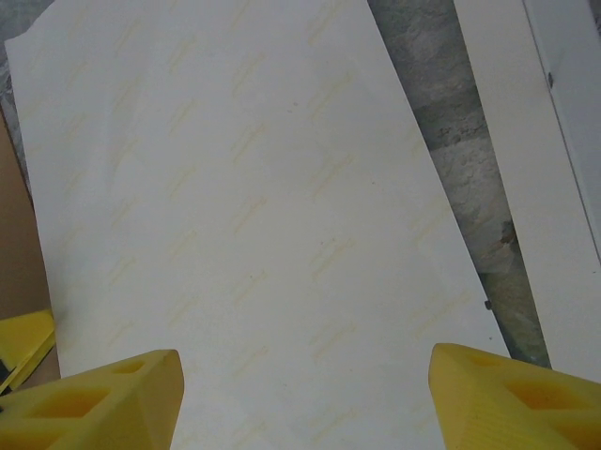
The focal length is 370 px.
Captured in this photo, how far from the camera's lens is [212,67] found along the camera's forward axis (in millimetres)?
248

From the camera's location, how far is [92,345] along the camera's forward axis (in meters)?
0.29

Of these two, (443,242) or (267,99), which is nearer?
(443,242)

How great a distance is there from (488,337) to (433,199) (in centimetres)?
7.2

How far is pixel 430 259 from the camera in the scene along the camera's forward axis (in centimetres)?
18.9

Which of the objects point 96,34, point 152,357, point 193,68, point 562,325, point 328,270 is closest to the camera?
point 152,357

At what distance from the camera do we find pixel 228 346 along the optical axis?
23.8cm

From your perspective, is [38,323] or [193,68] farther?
[38,323]

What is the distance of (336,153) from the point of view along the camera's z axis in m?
0.21

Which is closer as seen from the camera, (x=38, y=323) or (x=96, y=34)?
(x=38, y=323)

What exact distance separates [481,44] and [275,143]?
12.2cm

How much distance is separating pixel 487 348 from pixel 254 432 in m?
0.15

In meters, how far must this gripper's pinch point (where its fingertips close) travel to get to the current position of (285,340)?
0.14

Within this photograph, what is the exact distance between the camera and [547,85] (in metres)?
0.17

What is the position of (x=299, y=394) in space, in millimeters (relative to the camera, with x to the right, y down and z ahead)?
(-2, 102, 220)

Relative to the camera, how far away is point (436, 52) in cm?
19.1

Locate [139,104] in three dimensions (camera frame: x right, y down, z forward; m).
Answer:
(-0.125, -0.093, 0.280)

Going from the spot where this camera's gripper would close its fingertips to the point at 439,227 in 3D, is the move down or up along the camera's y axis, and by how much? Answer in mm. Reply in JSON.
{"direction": "up", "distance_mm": 34}

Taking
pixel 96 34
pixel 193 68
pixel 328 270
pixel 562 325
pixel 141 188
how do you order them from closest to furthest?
pixel 562 325, pixel 328 270, pixel 193 68, pixel 141 188, pixel 96 34

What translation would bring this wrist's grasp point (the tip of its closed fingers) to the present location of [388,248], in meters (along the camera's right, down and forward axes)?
(0.046, -0.023, 0.107)

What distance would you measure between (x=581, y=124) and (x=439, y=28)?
0.274ft

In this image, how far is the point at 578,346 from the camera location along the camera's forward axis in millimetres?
158

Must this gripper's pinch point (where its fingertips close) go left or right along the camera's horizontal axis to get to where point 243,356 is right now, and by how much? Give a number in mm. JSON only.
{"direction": "left", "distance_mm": 38}

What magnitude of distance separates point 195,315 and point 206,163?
4.08 inches

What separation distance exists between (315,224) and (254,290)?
58mm

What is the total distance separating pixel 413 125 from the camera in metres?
0.20

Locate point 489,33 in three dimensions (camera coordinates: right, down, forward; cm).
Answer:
(9.2, -9.4, 17.7)
